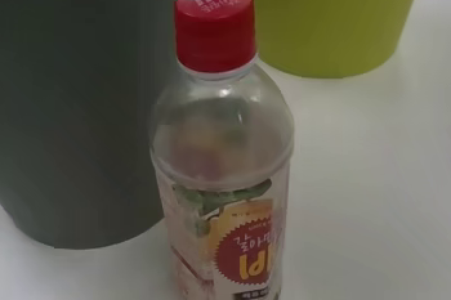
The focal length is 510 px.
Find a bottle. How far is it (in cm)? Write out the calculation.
Position in the image: (220, 151)
Opposite edges: (152, 159), (289, 159)
Apparent size = 289 - 152 = 137 px
Real size: about 6.1 cm
Depth = focal length * real size / apparent size = 510 * 6.1 / 137 = 22.7 cm
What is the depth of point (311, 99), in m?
0.477
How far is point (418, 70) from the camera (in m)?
0.493
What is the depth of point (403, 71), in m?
0.493
